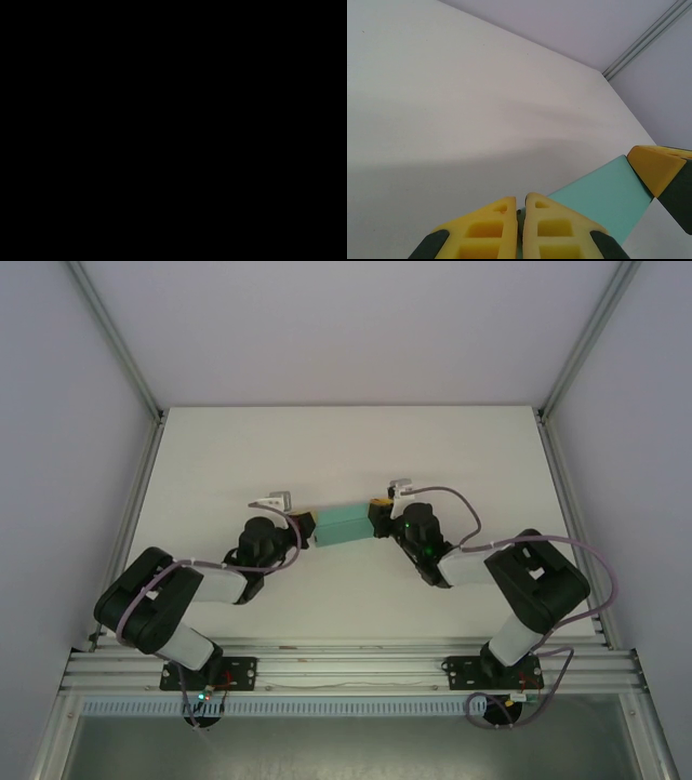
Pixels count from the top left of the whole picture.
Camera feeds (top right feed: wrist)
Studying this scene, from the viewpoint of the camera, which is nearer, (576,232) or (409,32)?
(576,232)

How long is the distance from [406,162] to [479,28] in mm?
293

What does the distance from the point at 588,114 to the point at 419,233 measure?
14.08 inches

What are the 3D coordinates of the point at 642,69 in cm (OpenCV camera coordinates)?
(41.8, -20.2, 70.4)

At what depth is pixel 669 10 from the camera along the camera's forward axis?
63.1 centimetres

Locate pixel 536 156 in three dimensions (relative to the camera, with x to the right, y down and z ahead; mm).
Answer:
(24, 33, 262)

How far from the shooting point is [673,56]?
635mm

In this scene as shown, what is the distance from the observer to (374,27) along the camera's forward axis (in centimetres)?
23.8

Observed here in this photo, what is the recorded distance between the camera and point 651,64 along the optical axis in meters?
0.682

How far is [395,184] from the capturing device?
156 millimetres

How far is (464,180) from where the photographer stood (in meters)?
0.189

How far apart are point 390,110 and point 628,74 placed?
76.5cm

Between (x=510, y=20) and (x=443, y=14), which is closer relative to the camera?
(x=443, y=14)

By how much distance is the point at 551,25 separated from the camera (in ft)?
1.769

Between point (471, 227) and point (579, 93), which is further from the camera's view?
point (579, 93)

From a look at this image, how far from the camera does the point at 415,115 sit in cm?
20.0

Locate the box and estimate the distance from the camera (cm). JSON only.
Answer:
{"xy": [605, 197], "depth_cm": 13.5}

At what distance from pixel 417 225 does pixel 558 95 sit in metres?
0.314
